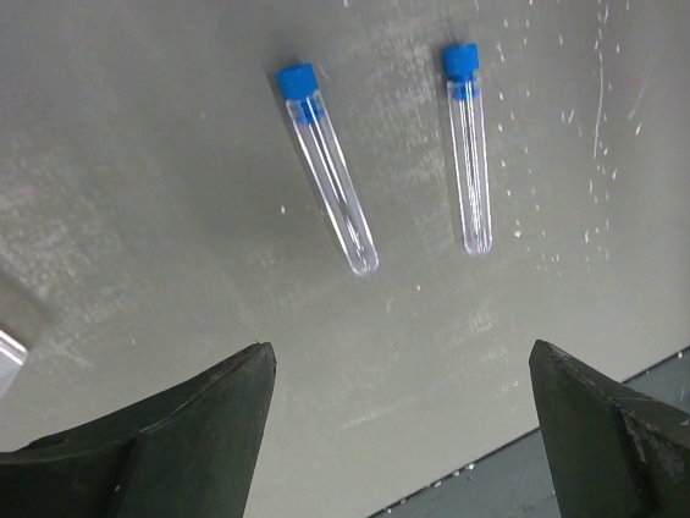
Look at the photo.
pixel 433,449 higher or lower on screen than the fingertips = Lower
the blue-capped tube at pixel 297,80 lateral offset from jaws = Left by 36 millimetres
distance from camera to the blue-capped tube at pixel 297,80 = 163 millimetres
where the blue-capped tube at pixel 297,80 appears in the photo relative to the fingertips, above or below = Above
